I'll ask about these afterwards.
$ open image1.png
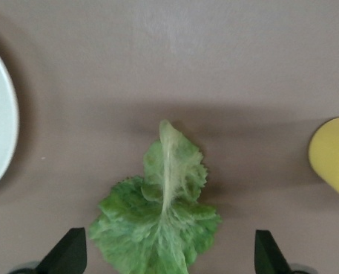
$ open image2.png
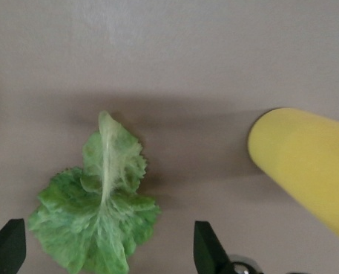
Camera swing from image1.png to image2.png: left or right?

right

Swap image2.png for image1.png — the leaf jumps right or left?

right

